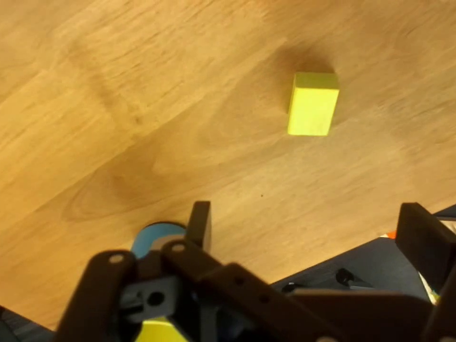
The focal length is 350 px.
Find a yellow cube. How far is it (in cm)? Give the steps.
Location: (315, 94)
Endpoints: (308, 135), (318, 72)
Apparent span = sqrt((318 - 308)^2 + (135 - 72)^2) = 64 px
Physical span ≈ 4.3 cm
Distance from the camera = focal length * physical span / apparent span = 350 * 4.3 / 64 = 23.5 cm
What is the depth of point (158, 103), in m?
0.250
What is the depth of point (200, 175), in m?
0.293
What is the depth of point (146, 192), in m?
0.300
